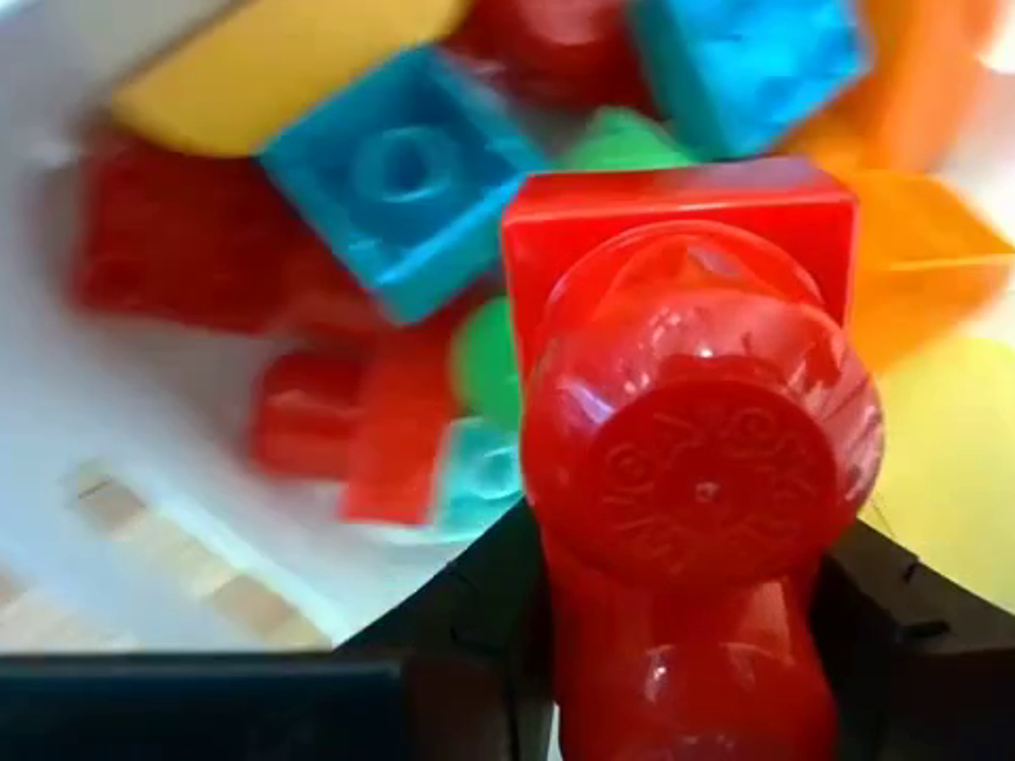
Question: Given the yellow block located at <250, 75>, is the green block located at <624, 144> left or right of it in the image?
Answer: Right.

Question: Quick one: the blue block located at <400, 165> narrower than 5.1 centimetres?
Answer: Yes.

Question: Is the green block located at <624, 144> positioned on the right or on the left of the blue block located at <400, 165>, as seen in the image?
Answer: Right.

